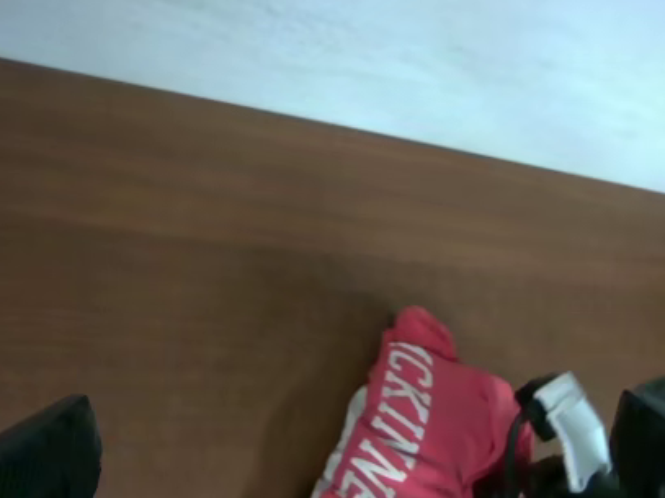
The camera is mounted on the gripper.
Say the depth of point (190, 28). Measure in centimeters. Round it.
approximately 44 centimeters
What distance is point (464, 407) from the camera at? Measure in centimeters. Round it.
approximately 44 centimeters
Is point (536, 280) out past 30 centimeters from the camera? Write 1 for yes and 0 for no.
1
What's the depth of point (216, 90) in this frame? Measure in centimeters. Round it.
approximately 52 centimeters
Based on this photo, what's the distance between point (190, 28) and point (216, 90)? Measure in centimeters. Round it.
approximately 8 centimeters
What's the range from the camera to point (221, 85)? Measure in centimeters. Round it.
approximately 51 centimeters
